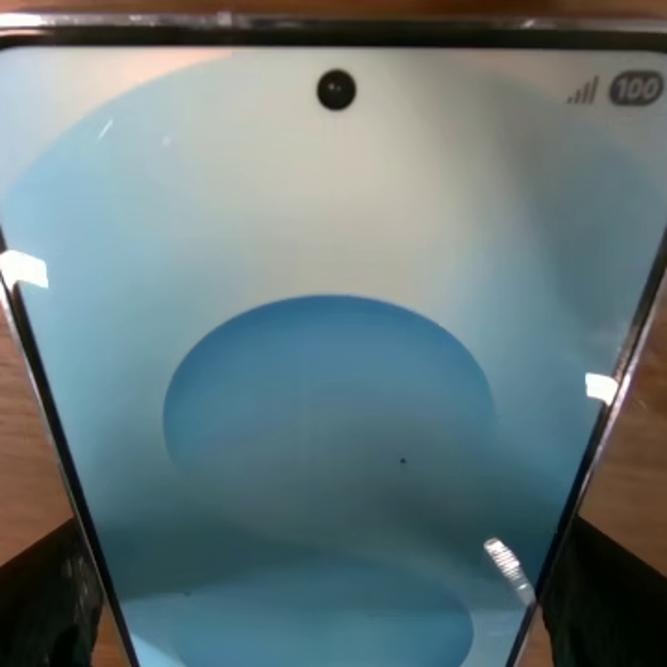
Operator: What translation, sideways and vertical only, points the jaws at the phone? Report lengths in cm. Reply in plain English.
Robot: The in-plane displacement between the gripper axis and the phone amounts to 0.2 cm to the right and 5.6 cm up.
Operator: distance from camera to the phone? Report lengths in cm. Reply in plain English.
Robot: The camera is separated from the phone by 6.1 cm.
